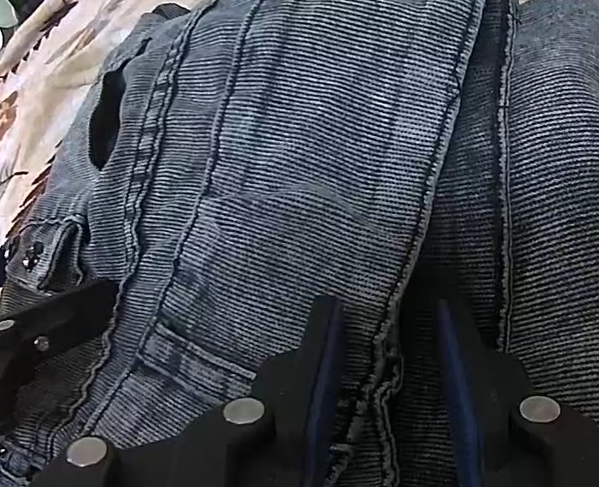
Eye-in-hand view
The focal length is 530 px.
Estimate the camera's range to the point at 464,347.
0.096 m
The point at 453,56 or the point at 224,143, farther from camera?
the point at 224,143
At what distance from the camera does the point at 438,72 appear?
0.126 m
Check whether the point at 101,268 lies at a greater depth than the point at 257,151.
yes
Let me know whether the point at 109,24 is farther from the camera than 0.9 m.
no
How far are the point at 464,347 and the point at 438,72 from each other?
0.071 m
